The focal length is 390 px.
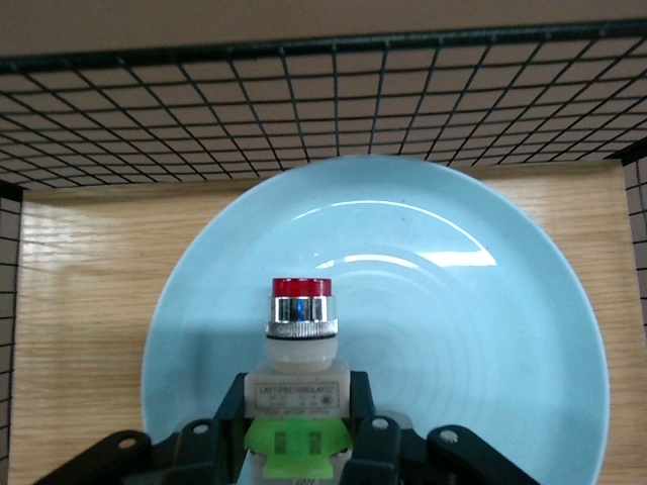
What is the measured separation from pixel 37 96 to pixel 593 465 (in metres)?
0.273

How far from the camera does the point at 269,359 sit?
0.474ft

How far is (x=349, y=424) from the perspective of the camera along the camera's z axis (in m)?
0.139

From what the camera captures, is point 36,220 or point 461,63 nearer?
point 461,63

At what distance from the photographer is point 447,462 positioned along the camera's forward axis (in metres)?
0.100

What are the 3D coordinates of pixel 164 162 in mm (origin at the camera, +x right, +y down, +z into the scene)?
(-78, -41, 186)

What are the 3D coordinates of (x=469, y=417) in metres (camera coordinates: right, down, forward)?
(0.065, 0.077, 0.176)

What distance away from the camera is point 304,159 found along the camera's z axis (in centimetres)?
19.0

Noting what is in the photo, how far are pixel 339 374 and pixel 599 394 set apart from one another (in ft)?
0.382

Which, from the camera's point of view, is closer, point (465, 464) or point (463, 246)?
point (465, 464)

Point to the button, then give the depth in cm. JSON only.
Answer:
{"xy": [300, 303], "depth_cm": 14.1}

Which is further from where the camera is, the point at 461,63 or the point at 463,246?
the point at 463,246

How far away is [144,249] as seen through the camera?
0.653ft

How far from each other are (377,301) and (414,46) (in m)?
0.116

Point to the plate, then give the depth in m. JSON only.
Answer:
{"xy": [475, 303], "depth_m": 0.183}

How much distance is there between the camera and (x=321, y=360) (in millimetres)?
142

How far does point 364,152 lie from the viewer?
7.39 inches

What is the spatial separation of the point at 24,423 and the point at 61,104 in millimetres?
153

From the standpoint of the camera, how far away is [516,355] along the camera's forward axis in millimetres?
180
